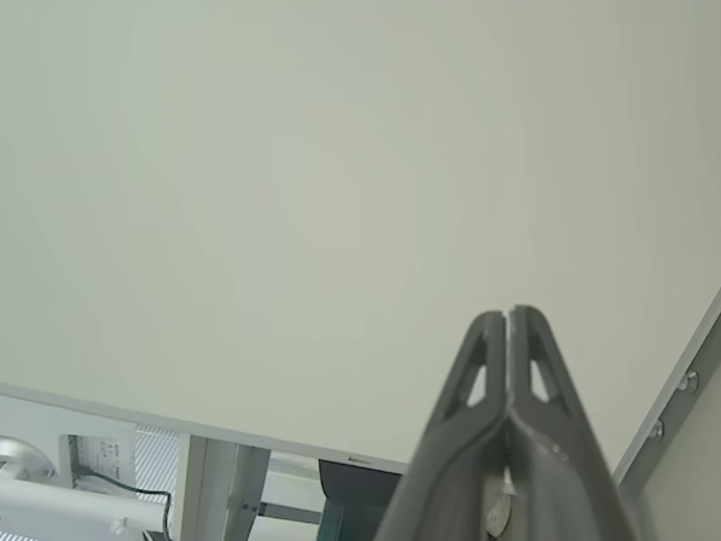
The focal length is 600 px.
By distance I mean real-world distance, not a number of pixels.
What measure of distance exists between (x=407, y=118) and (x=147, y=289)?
1.364 ft

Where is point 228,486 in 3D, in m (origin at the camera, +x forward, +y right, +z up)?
(1.247, -0.250, -0.425)

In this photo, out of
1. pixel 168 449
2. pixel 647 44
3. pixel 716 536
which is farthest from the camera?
pixel 168 449

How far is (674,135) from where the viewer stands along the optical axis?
659 mm

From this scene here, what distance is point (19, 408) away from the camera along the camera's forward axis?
1368 mm

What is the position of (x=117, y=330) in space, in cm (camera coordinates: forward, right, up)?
(89.9, -32.0, -8.2)

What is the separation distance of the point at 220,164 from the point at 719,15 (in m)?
0.606

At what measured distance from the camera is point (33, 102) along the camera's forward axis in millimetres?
762

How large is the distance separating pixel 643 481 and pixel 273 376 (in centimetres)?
65.9

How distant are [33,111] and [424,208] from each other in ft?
1.491

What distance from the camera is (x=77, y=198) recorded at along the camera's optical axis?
812 millimetres

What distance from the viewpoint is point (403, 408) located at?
90.9cm

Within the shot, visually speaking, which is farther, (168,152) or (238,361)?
(238,361)

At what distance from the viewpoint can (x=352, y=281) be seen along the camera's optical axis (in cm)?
81.6

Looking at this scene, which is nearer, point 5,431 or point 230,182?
point 230,182

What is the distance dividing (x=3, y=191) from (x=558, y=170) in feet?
2.209

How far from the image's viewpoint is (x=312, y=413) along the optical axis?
36.77 inches

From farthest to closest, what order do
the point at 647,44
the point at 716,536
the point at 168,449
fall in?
1. the point at 168,449
2. the point at 716,536
3. the point at 647,44

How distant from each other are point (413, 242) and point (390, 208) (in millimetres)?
54

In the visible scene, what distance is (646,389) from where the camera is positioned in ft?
2.749

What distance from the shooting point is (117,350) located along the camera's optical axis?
3.009 ft

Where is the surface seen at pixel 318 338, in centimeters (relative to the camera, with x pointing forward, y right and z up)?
(86.7, -5.5, -9.6)
